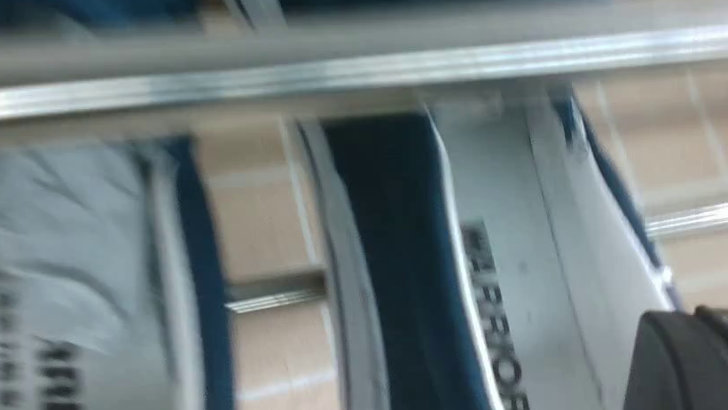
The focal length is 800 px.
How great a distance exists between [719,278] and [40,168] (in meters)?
0.286

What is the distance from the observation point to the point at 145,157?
0.161m

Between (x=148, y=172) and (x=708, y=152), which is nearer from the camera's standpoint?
(x=148, y=172)

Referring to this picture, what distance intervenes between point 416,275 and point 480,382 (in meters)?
0.023

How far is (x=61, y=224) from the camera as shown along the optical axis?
0.153 metres

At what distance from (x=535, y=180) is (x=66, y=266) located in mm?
96

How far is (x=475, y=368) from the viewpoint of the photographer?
146mm

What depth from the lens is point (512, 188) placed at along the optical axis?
6.76 inches

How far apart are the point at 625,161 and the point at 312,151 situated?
8.71 inches

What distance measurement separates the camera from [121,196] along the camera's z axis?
6.24 inches

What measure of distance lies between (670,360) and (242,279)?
204 mm

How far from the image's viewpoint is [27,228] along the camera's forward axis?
0.497 feet

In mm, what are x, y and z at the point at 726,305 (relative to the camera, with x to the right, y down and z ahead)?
(153, 42, 338)

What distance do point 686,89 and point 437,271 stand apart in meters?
0.274

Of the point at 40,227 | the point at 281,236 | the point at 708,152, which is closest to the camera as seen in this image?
the point at 40,227

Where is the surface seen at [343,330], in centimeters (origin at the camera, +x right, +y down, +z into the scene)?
(-0.4, 2.5, 16.1)

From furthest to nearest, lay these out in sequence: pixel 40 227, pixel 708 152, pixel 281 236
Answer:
pixel 708 152
pixel 281 236
pixel 40 227

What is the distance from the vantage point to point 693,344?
0.341 feet

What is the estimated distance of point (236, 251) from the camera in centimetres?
29.5

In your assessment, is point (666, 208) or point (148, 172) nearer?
point (148, 172)

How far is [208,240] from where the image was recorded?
0.158 metres

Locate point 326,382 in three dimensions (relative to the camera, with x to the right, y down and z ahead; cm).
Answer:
(-1.3, 6.3, 28.7)

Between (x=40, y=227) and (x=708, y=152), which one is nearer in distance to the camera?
(x=40, y=227)
